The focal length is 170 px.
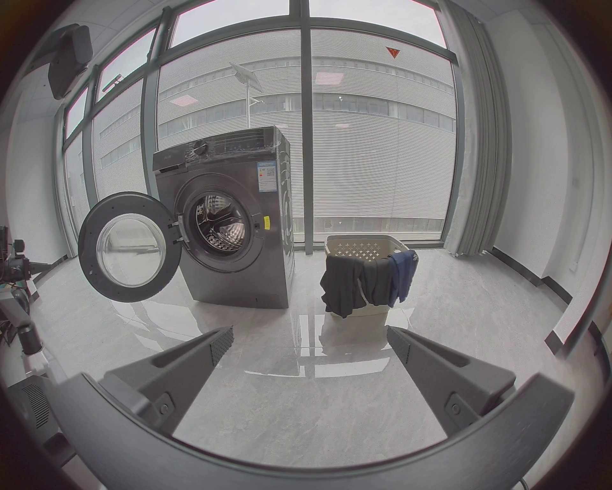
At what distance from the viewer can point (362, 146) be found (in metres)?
1.196

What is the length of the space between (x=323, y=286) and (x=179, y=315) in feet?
2.716

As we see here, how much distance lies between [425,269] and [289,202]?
1.154 m

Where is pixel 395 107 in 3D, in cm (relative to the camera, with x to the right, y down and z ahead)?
(75.0, -115.0, 103.9)

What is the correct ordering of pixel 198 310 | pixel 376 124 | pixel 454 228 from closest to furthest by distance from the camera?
pixel 198 310
pixel 376 124
pixel 454 228

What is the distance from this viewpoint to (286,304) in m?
0.826

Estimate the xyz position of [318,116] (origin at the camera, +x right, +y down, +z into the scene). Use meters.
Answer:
(0.096, -1.002, 1.101)

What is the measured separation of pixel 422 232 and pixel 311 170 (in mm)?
1300

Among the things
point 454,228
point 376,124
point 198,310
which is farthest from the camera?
point 454,228

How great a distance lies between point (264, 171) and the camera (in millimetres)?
558

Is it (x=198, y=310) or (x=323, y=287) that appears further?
(x=198, y=310)

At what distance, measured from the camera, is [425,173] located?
127.0 centimetres

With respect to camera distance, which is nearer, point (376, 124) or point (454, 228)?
point (376, 124)

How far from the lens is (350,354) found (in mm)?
598

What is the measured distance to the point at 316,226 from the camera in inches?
58.61

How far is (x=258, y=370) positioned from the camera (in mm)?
539

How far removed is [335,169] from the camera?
4.209 ft

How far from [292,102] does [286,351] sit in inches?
62.72

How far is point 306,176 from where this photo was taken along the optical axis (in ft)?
3.803

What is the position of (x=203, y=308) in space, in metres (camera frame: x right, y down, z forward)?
(-0.592, 0.365, 0.832)

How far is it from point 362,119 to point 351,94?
0.727ft

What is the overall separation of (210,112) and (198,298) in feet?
4.740

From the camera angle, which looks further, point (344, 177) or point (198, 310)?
point (344, 177)
